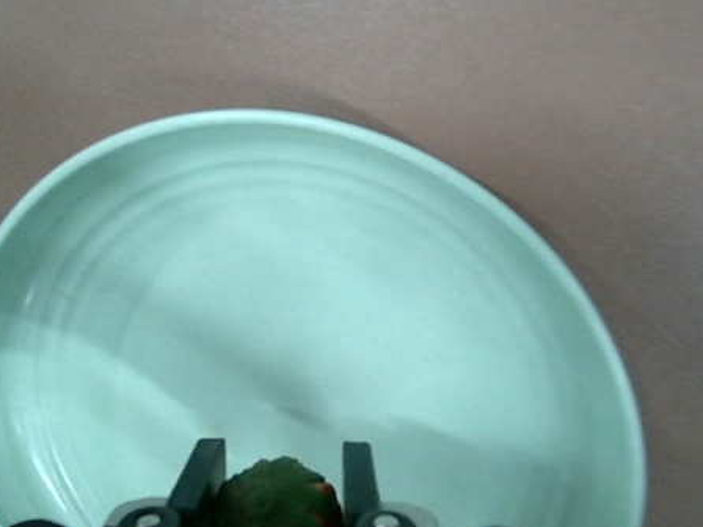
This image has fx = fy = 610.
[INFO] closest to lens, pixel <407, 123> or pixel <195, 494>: Pixel <195, 494>.
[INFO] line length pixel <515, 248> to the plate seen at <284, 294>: 6.6 cm.
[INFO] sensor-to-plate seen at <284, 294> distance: 17.5 cm.
